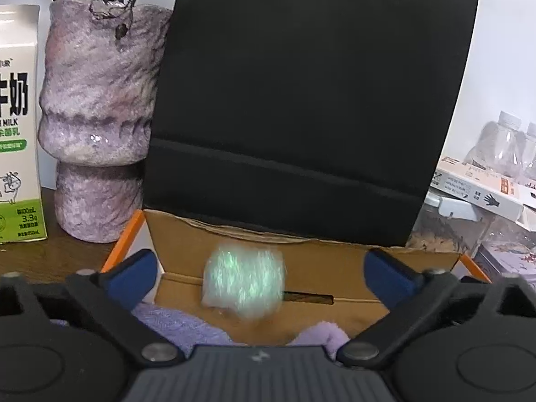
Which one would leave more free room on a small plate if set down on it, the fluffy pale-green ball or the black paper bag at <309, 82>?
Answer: The fluffy pale-green ball.
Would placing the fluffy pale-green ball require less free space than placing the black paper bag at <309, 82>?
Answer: Yes.
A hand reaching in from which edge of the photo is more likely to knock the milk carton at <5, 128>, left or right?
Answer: Left.
